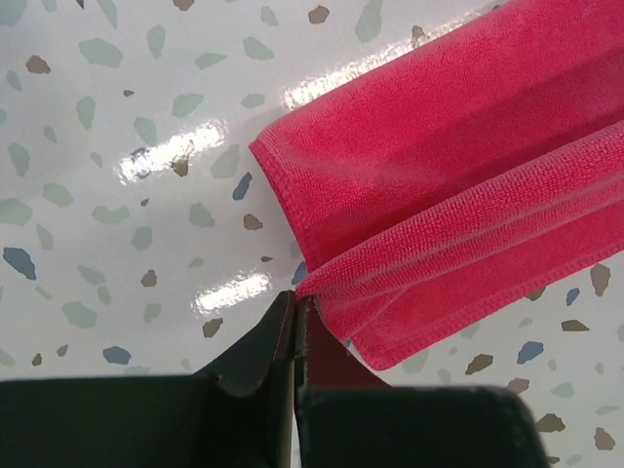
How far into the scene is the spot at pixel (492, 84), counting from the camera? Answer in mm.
about 186 millimetres

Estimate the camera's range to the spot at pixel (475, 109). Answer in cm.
about 18.8 centimetres

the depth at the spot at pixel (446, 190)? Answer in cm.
about 18.7 centimetres

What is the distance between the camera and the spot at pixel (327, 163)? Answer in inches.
about 7.1 inches

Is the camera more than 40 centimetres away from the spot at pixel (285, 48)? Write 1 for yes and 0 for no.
0

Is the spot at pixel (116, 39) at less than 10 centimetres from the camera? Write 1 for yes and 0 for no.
0

